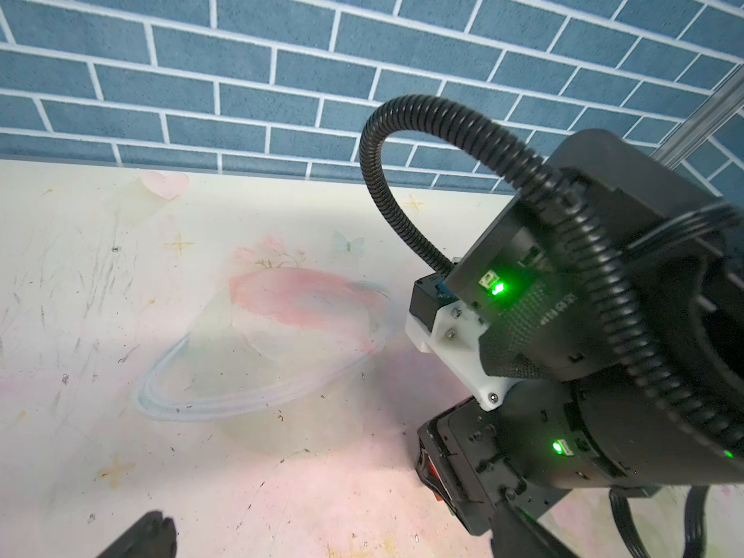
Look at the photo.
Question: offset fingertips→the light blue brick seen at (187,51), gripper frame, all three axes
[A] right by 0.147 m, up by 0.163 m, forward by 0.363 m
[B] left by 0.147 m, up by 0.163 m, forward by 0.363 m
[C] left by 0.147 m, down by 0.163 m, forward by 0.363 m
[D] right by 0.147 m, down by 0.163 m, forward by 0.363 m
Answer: B

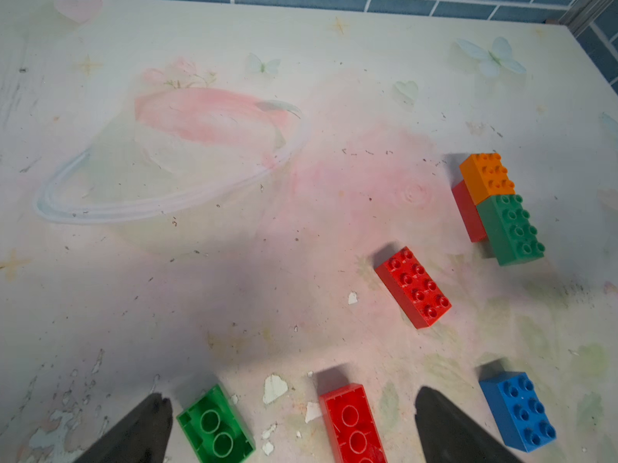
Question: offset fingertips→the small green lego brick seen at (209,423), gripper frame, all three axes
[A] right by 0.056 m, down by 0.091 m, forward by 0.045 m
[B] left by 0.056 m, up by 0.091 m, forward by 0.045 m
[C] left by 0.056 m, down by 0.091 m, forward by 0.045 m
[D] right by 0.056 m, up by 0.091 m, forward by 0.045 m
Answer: C

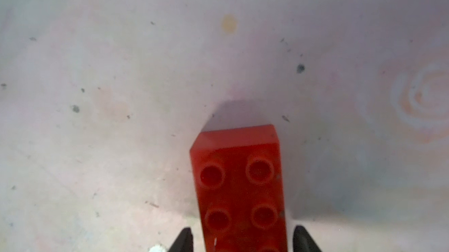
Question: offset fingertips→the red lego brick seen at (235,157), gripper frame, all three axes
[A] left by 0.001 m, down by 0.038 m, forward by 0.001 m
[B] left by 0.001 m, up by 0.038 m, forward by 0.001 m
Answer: B

